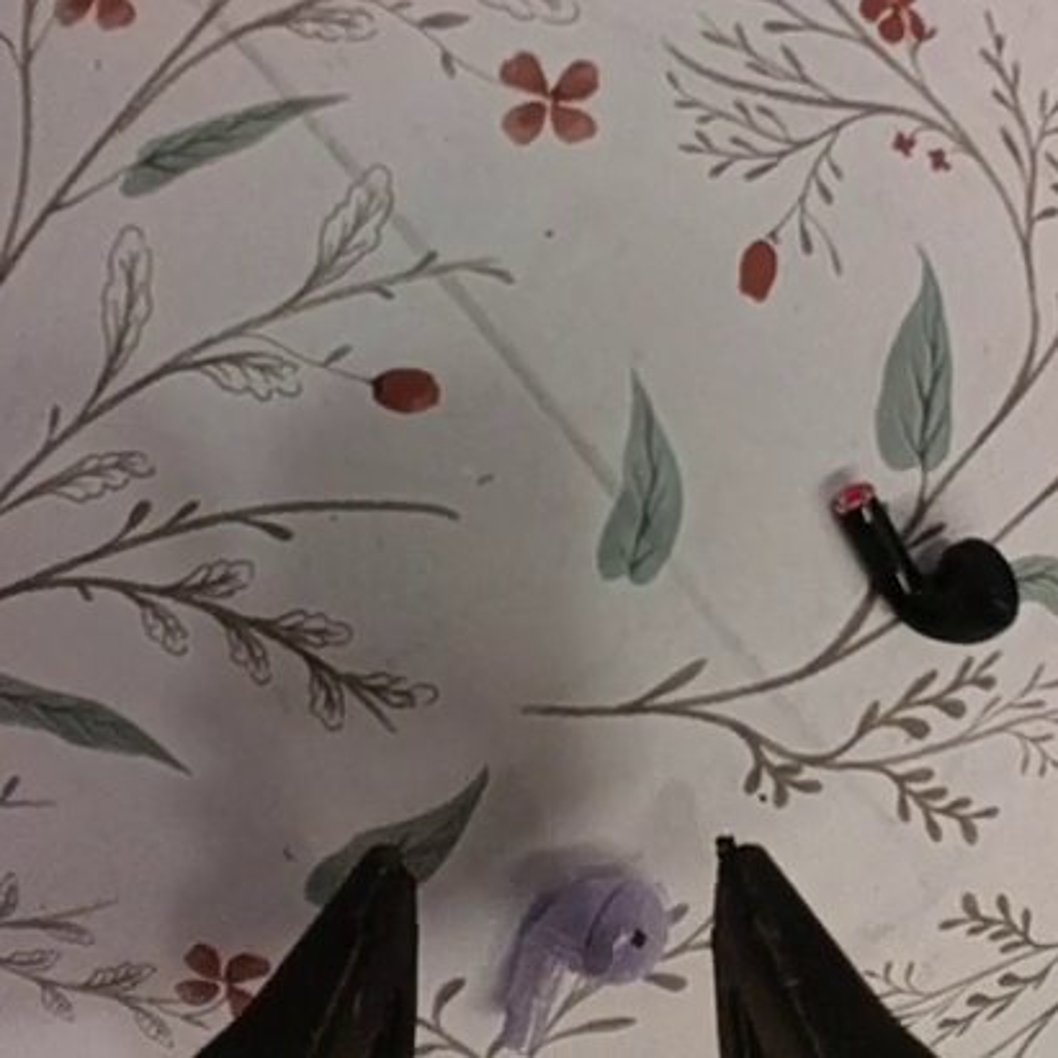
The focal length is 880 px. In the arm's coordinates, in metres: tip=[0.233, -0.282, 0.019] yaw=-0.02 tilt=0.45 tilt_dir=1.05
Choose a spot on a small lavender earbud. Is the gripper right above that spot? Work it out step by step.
Small lavender earbud: at (588, 940)
Going straight down, the gripper lands at: (534, 811)
Offset right in the picture ≈ 0.007 m
Offset up in the picture ≈ -0.023 m
Picture right, in the arm's axes = (cos(yaw), sin(yaw)) = (cos(-0.02), sin(-0.02)) = (1.000, -0.020)
Picture up, in the arm's axes = (-sin(yaw), cos(yaw)) = (0.020, 1.000)
Move = offset right · picture right + offset up · picture up = 0.007 · (1.000, -0.020) + (-0.023) · (0.020, 1.000) = (0.007, -0.023) m
New position = tip + move = (0.233, -0.282) + (0.007, -0.023) = (0.240, -0.305) m
Distance to move = √(0.007² + (-0.023)²) = 0.024 m
Lined up (within 0.02 m)? 0.024 ≥ 0.02, so no
